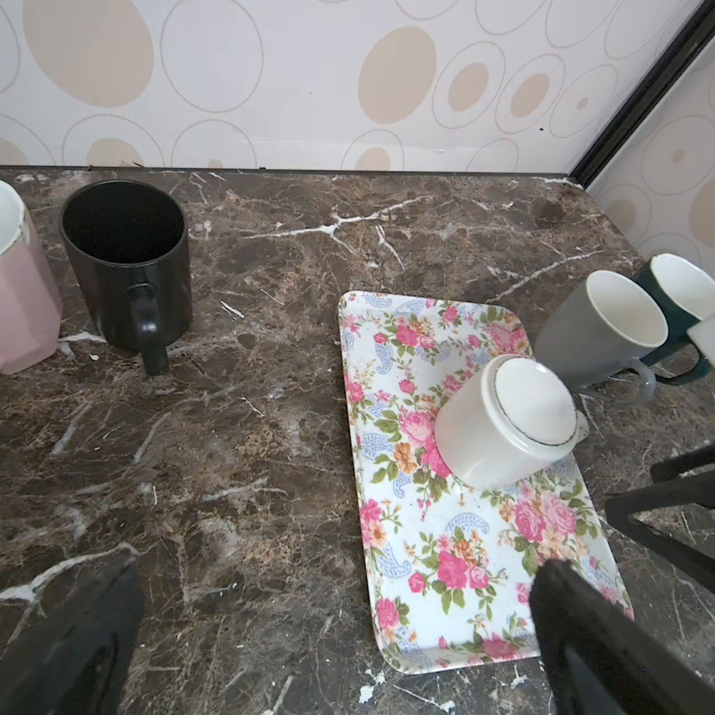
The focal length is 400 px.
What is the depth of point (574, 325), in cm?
37.1
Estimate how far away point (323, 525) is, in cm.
29.9
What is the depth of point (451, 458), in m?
0.334
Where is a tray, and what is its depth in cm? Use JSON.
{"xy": [448, 557], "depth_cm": 30.7}
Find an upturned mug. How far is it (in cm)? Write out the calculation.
Position in the image: (507, 420)
Edges: (442, 457), (565, 386)
Size in pixels = √((565 − 442)² + (457 − 386)²) = 142 px
Actual size ≈ 10.8 cm
Distance = focal length × actual size / size in pixels = 400 × 10.8 / 142 = 30.4 cm
